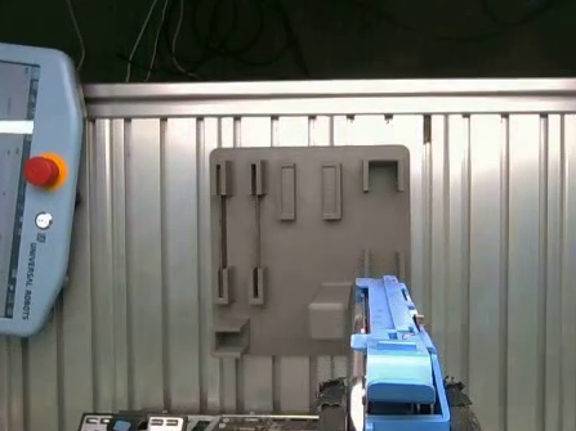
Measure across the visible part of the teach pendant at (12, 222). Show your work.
True size ≈ 29.5 cm
Edge pixels: (12, 44), (12, 335)
Apparent size = 335 − 44 = 291 px
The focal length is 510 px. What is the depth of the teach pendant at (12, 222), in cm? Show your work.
Depth = focal length × true size / apparent size = 510 × 29.5 / 291 = 51.7 cm
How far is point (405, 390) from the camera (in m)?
0.125
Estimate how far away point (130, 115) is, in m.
0.540
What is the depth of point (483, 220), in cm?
52.7
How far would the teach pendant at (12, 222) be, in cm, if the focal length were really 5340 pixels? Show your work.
Depth = focal length × true size / apparent size = 5340 × 29.5 / 291 = 541.3 cm
